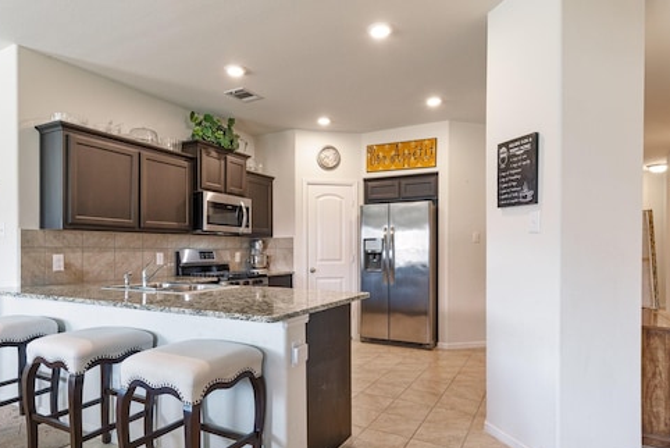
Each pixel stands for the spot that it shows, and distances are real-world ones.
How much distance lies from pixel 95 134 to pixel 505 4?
2.88 meters

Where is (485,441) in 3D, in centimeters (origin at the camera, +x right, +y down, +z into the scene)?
(87, 126, 246)

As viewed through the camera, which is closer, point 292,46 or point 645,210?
point 292,46

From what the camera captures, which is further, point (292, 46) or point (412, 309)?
point (412, 309)

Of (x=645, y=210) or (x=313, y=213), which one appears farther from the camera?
(x=645, y=210)

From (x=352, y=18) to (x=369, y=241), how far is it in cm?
277

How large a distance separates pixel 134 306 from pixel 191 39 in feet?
6.32

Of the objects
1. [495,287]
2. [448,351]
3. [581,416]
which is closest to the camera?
[581,416]

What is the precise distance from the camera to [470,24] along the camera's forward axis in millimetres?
2852

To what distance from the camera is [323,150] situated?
5401mm

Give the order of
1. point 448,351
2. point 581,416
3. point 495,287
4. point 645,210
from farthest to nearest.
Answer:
point 645,210 → point 448,351 → point 495,287 → point 581,416

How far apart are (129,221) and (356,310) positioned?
118 inches

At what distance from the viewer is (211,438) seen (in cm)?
203

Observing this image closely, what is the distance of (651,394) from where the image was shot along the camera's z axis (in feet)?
8.11

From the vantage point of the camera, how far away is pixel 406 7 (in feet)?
8.68

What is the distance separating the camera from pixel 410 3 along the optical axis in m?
2.60

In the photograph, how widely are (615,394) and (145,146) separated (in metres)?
3.67

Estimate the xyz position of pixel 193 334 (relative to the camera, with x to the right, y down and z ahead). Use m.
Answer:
(-0.72, 0.56, 2.11)

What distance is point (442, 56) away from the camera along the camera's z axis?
3326 mm

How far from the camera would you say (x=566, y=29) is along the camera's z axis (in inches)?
87.2

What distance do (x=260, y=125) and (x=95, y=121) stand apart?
1981 millimetres

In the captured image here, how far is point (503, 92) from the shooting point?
2574 millimetres

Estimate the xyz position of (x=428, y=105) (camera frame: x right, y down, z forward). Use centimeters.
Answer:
(92, -117, 442)
